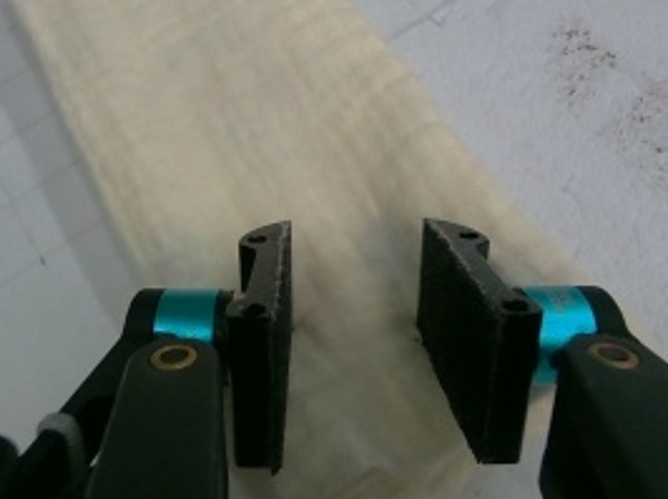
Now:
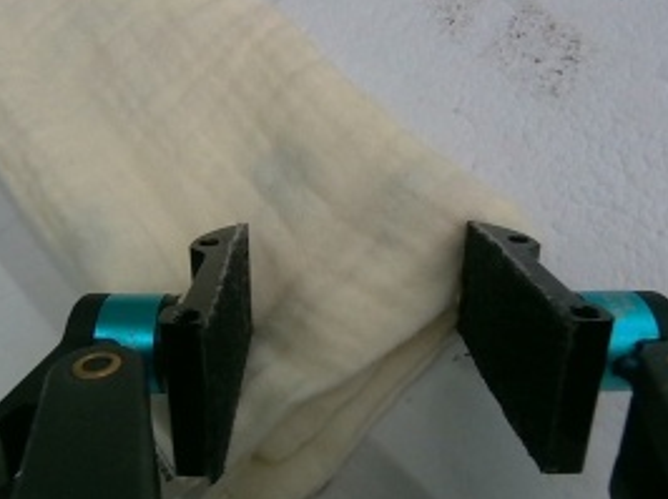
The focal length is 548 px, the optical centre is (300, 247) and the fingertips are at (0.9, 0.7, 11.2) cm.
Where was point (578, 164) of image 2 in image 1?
out of view
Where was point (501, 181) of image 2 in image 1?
[603, 274]
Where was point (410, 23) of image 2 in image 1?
[527, 86]
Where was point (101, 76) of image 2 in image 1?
[213, 101]
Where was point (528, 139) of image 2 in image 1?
[638, 234]
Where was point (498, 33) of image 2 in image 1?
[620, 113]
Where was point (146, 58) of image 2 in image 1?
[264, 97]
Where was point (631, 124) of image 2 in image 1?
out of view
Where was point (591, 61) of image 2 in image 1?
out of view
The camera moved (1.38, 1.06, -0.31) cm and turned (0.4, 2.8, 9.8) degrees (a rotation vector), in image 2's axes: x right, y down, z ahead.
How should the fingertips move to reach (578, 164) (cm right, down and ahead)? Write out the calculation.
Same point in image 1: out of view, so can't triangulate
Depth by eye ≈ 11.9 cm
Right of the camera = (x - centre x) × depth / focal length = (578 - 300) × 11.9 / 548 = 6.0 cm
Down from the camera = (y - centre y) × depth / focal length = (164 - 247) × 11.9 / 548 = -1.8 cm
From the fingertips = (right, down, depth) - fingertips = (6.0, -1.8, 11.9) - (0.9, 0.7, 11.2) = (5.1, -2.5, 0.7) cm
If I closed now, would that point be between the fingertips? no
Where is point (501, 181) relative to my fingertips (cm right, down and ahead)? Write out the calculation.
Same point in image 1: (603, 274)
Lens distortion: small
Corrected for the turn = (603, 274) rotated by (-0.4, -2.8, -9.8) degrees = (570, 229)
Parallax in x = 570 - 501 = 69 px
Pixels from centre = 570 - 300 = 270 px
Depth = (focal length × move right - pixels from centre × move ahead) / parallax = (548 × 1.38 - 270 × (-0.31)) / 69 = (756.24 - (-83.7)) / 69 = 839.94 / 69 = 12.2 cm
Right of the camera = (x - centre x) × depth / focal length = (501 - 300) × 12.2 / 548 = 4.5 cm
Down from the camera = (y - centre y) × depth / focal length = (181 - 247) × 12.2 / 548 = -1.5 cm
From the fingertips = (right, down, depth) - fingertips = (4.5, -1.5, 12.2) - (0.9, 0.7, 11.2) = (3.6, -2.2, 1.0) cm
If I closed now, would that point be between the fingertips? no
